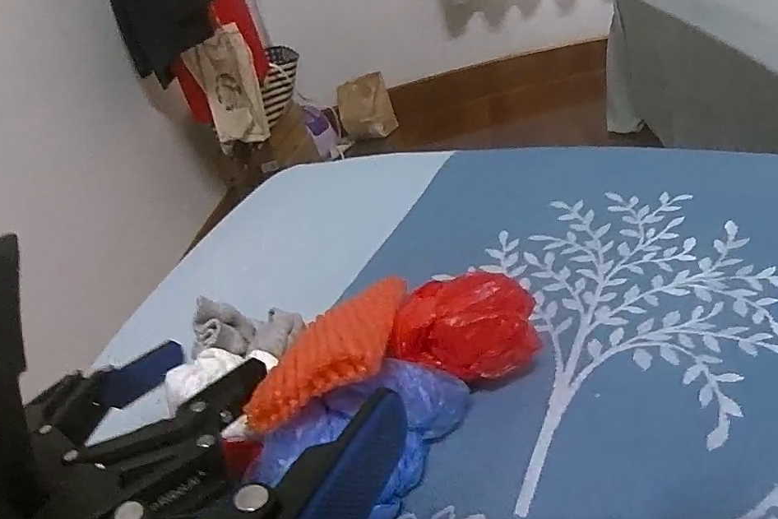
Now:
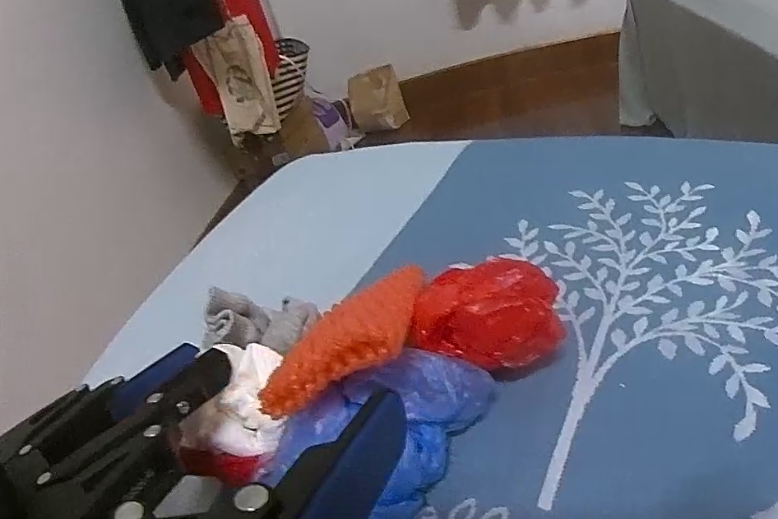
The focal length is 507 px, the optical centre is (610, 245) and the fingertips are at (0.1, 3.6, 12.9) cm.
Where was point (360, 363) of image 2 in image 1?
[340, 380]
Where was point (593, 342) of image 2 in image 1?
[570, 352]
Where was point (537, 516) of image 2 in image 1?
out of view
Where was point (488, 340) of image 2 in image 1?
[465, 352]
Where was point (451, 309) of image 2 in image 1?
[429, 322]
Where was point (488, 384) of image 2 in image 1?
[463, 393]
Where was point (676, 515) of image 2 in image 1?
out of view
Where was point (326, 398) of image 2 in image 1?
[307, 413]
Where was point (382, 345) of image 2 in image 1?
[361, 363]
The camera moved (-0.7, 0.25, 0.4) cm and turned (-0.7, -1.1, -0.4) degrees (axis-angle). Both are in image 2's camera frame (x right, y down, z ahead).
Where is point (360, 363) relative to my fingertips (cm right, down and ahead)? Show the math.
Match in image 1: (340, 380)
Lens distortion: too large to triangulate
Depth ≈ 16.3 cm
Right of the camera ≈ -9.0 cm
Down from the camera ≈ 4.3 cm
Offset = (right, down, depth) − fingertips = (-9.0, 4.3, 16.3) − (0.1, 3.6, 12.9) = (-9.1, 0.7, 3.4) cm
Between the fingers? no
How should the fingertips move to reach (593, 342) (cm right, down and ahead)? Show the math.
Match in image 1: (570, 352)
Lens distortion: small
Corrected for the turn = (570, 352) rotated by (0.7, 1.1, 0.4) degrees = (579, 345)
Disparity in x = 579 − 593 = -14 px
Pixels from centre = 579 − 610 = -31 px
Depth = (focal length × move right − pixels from centre × move ahead) / disparity = (507 × (-0.7) − (-31) × 0.4) / (-14) = (-354.9 − (-12.4)) / (-14) = -342.5 / (-14) = 24.5 cm
Right of the camera = (x − centre x) × depth / focal length = (593 − 610) × 24.5 / 507 = -0.8 cm
Down from the camera = (y − centre y) × depth / focal length = (342 − 245) × 24.5 / 507 = 4.7 cm
Offset = (right, down, depth) − fingertips = (-0.8, 4.7, 24.5) − (0.1, 3.6, 12.9) = (-0.9, 1.1, 11.6) cm
Between the fingers? no
